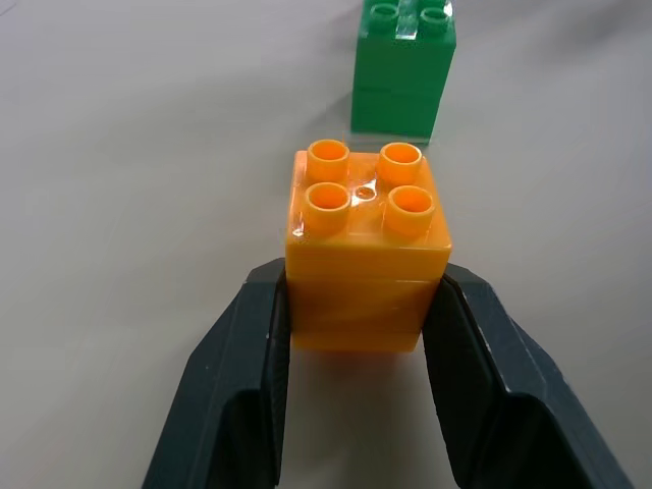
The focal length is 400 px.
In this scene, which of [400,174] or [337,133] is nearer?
[400,174]

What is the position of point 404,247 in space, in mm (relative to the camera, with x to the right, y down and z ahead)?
(15, 0, 74)

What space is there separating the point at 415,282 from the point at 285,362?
0.03 metres

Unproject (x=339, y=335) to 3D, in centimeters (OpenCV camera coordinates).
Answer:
(0.3, 2.1, 9.5)

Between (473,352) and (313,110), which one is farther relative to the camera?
(313,110)

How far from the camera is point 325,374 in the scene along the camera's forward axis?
8.7cm

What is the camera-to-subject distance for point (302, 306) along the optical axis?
0.286ft

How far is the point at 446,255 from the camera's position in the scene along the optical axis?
0.07 metres

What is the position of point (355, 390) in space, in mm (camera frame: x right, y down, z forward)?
(6, 31, 85)

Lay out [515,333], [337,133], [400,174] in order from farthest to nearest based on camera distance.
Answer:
[337,133] → [400,174] → [515,333]

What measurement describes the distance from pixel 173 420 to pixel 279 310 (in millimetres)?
26

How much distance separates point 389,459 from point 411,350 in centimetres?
2.7

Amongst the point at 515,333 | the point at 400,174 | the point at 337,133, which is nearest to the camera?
the point at 515,333

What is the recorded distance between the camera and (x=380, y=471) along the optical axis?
0.255 feet

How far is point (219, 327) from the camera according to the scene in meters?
0.07

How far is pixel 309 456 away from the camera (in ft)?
0.26

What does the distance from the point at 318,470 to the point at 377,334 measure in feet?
0.10

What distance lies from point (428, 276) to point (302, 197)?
0.03 m

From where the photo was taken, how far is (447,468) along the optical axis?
75mm

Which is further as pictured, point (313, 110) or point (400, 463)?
point (313, 110)

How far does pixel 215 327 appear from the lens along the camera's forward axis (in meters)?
0.07

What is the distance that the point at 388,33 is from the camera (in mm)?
125

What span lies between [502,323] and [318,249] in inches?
1.38
